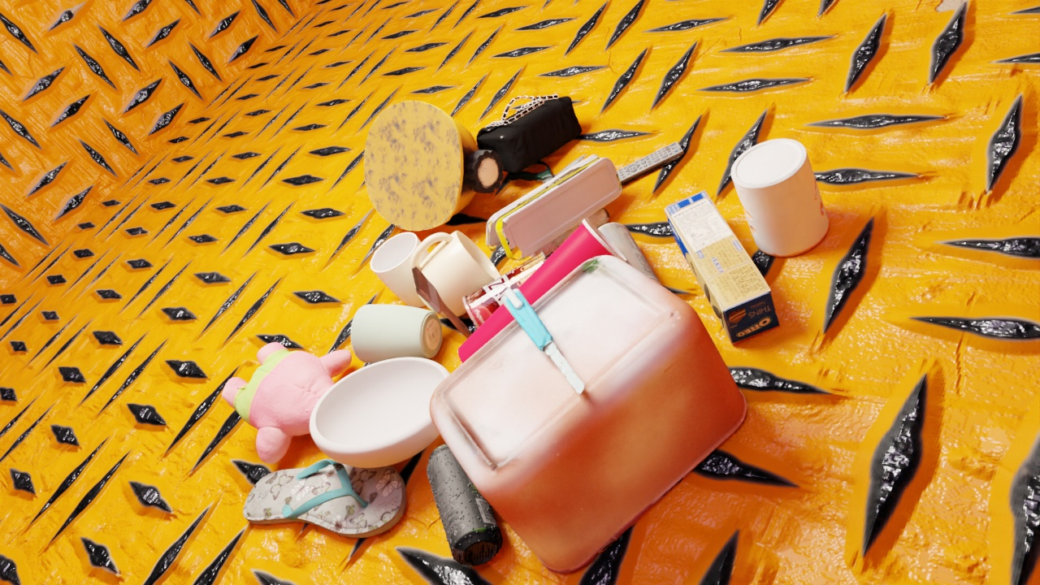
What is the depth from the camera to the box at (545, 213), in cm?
99.4
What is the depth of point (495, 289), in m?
0.92
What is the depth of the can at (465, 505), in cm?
78.1
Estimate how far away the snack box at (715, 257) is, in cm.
84.1
